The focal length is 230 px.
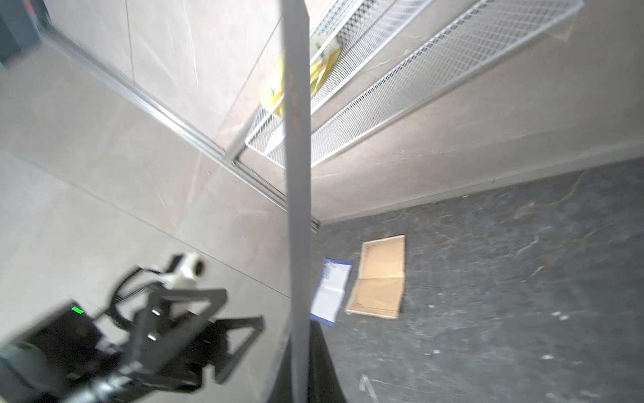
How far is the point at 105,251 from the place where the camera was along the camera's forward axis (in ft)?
1.86

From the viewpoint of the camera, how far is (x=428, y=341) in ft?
1.29

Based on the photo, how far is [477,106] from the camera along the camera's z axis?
369 mm

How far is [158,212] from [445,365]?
0.74 m

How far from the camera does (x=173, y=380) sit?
211 millimetres

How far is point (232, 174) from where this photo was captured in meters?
0.79

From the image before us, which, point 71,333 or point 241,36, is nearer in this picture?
point 71,333

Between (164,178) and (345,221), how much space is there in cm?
57.7

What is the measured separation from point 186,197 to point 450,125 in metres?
0.71

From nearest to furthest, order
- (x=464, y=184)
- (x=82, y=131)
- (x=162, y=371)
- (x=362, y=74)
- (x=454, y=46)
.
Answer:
(x=162, y=371) → (x=454, y=46) → (x=362, y=74) → (x=464, y=184) → (x=82, y=131)

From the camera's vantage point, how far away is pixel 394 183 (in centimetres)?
58.8

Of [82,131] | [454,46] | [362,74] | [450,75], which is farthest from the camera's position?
[82,131]

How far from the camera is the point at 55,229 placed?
1.725ft

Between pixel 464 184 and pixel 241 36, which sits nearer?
pixel 241 36

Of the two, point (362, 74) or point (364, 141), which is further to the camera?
point (364, 141)

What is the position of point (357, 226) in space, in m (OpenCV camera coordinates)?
(0.147, 0.072, 0.704)

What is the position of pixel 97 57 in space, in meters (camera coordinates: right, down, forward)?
(-0.576, -0.366, 0.609)

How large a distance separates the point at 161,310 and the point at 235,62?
0.44 m

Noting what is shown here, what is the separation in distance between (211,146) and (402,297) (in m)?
0.69

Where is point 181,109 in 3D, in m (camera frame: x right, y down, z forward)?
(-0.382, -0.256, 0.671)

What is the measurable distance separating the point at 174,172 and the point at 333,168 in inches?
18.94

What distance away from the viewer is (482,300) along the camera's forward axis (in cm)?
36.5

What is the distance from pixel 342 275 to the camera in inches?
25.22
